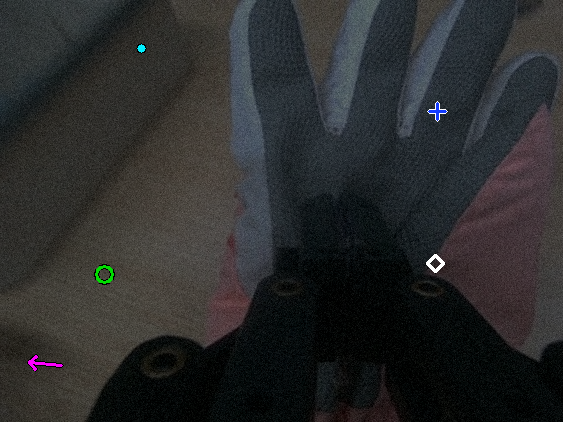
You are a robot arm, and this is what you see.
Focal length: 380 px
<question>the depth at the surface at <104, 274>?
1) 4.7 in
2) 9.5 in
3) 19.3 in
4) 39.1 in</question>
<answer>2</answer>
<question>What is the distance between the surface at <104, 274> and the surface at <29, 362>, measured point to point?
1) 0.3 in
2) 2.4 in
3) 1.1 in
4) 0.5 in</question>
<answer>2</answer>
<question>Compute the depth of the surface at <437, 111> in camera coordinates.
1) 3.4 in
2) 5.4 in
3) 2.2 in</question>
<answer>2</answer>
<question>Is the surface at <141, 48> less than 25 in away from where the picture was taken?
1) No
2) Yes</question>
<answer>2</answer>
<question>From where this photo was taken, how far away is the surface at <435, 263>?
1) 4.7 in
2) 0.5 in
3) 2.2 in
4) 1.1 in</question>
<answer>1</answer>
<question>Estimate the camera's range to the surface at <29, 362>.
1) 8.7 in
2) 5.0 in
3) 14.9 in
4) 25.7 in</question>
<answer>1</answer>
